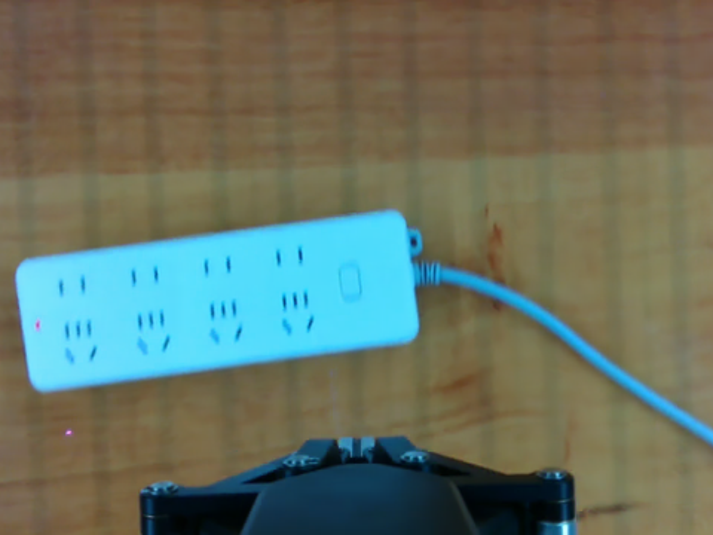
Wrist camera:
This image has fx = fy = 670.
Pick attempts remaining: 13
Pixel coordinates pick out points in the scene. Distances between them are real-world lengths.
(1) Measure the point at (x=73, y=409) to the point at (x=69, y=196), straight line. No need to be exact. Don't use digits.
Solution: thirteen centimetres
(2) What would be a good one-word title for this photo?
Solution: Electricity
(3) What's the length of the vector from the point at (x=568, y=409) to the button near (x=354, y=280)? No need to be exact. Don't use digits.
Solution: sixteen centimetres
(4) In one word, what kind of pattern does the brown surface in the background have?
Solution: Woodgrain
(5) Estimate the camera's range to the button near (x=354, y=280). No need to be exact. Don't use digits.
Solution: thirty-nine centimetres
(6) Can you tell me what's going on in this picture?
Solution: A white power strip with a cord running off to the right lies on a wooden surface, with part of a dark gripper visible at the bottom edge.
(7) Measure how far the point at (x=86, y=333) and the point at (x=5, y=27) are from each other. No need to be exact. Don't use digits.
Solution: twenty centimetres
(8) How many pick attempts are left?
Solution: There are 13 pick attempts left.
